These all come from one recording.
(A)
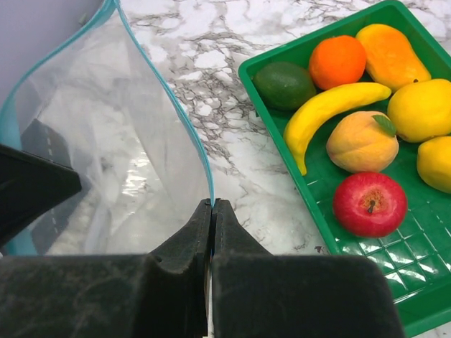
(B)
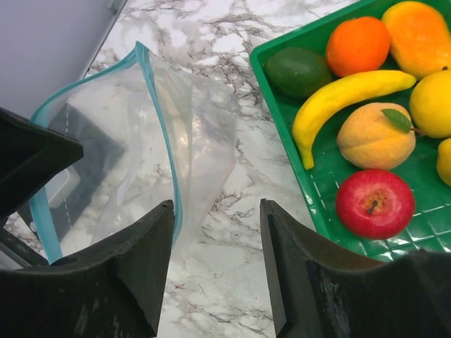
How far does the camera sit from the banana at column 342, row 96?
approx. 32.0 cm
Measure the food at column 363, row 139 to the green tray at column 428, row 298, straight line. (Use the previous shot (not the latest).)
approx. 19.1 cm
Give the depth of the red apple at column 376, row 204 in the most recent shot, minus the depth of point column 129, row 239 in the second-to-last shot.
-12.0 cm
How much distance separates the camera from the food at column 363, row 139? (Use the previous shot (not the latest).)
approx. 31.6 cm
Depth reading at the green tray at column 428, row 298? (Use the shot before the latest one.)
approx. 30.7 cm
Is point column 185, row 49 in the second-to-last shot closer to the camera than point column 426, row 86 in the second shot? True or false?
false
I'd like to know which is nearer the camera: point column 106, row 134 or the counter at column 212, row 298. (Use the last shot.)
the counter at column 212, row 298
